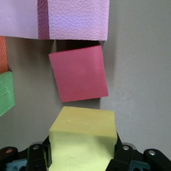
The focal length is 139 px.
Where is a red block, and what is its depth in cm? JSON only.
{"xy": [79, 72], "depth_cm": 16.2}
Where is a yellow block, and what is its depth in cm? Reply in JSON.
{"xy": [83, 137], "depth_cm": 12.0}
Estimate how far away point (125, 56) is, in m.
0.21
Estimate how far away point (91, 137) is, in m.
0.12
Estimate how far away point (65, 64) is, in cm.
15.9
